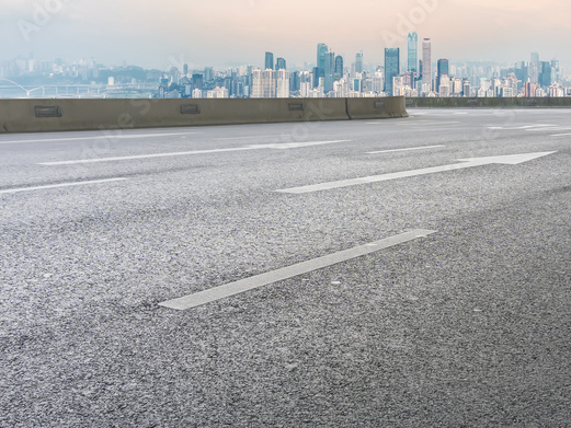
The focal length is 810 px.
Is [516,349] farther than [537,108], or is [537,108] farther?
[537,108]

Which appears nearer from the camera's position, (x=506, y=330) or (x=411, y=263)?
(x=506, y=330)

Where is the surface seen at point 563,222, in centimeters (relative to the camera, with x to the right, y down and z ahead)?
(208, 7, 590)

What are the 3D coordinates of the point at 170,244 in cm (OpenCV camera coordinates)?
(-71, 19, 522)

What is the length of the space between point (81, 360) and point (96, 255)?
185 centimetres

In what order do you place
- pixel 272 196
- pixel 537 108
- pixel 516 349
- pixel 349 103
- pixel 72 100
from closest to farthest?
pixel 516 349, pixel 272 196, pixel 72 100, pixel 349 103, pixel 537 108

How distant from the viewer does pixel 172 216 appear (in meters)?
6.29

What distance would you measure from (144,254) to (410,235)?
5.73ft

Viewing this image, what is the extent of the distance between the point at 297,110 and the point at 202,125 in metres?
3.99

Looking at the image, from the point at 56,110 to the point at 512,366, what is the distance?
16.5 metres

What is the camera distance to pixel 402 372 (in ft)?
9.73

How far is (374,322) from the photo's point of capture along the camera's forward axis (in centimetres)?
357

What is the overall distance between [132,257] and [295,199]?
238cm

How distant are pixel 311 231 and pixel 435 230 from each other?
0.87 metres

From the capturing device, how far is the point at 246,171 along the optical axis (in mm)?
9255

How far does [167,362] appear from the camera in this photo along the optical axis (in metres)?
3.10

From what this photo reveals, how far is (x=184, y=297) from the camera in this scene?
13.1 ft

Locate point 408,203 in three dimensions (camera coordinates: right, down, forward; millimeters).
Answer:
(1040, -91, 6814)

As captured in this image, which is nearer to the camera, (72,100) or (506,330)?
(506,330)

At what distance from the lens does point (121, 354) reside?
10.5 feet

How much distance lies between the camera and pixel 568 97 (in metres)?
51.2

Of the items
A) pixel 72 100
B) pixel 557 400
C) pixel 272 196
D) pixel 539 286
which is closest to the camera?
pixel 557 400

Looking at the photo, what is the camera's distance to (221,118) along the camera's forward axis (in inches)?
852
